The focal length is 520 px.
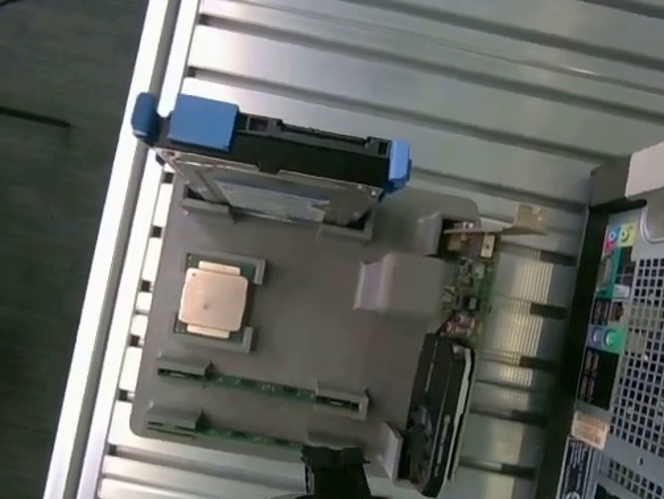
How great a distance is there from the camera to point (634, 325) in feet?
1.06

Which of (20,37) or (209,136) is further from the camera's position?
(20,37)

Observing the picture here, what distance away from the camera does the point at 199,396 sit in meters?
0.36

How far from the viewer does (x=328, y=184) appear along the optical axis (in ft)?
0.76

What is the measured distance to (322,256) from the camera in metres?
0.37

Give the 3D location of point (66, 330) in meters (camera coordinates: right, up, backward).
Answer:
(-0.612, -0.187, -1.158)

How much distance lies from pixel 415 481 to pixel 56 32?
1337mm

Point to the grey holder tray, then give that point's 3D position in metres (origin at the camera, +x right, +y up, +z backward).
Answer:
(309, 321), at (-0.016, -0.051, -0.365)

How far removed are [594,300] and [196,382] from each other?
0.28 metres

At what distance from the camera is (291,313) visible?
0.36 meters

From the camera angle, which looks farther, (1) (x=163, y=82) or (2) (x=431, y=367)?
(1) (x=163, y=82)

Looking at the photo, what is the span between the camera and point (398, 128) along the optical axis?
39.0 centimetres

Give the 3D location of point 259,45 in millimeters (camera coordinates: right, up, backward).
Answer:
(-54, 150, -387)

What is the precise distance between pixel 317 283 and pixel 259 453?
4.97 inches

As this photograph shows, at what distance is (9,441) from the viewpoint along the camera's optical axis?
1125 millimetres

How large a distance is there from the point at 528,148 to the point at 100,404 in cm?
36.6

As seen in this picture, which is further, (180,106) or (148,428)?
(148,428)

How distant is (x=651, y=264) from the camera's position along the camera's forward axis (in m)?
0.32
